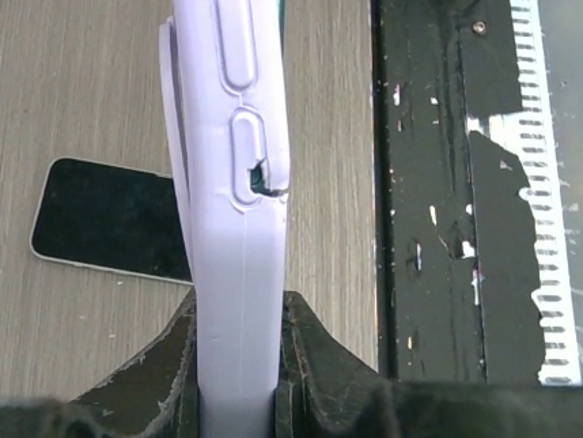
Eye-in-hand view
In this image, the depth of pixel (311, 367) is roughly 9 centimeters.
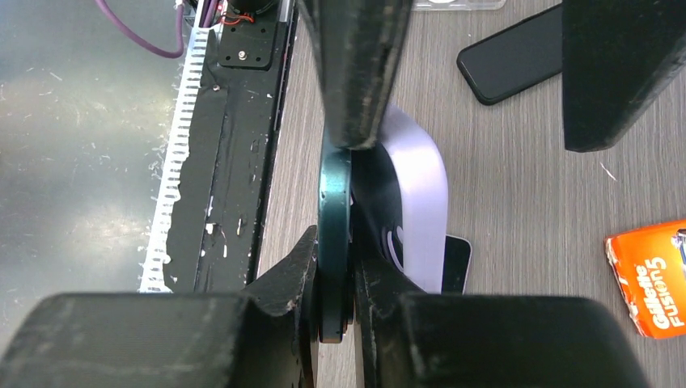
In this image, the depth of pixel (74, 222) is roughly 43 centimeters.
